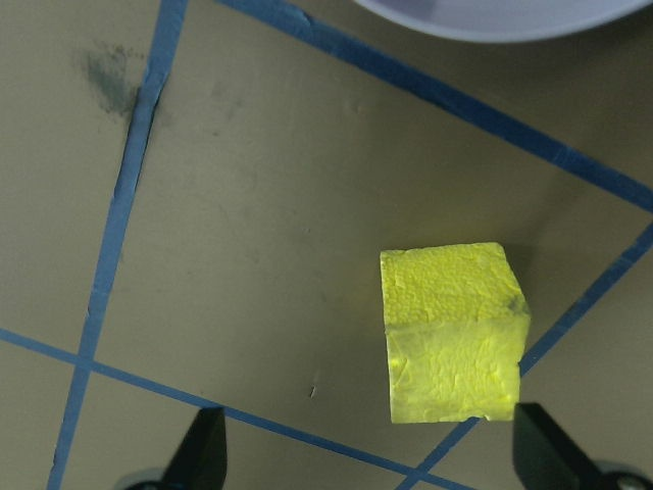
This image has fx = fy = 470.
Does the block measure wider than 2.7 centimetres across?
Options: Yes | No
Yes
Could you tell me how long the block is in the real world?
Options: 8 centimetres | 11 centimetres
8 centimetres
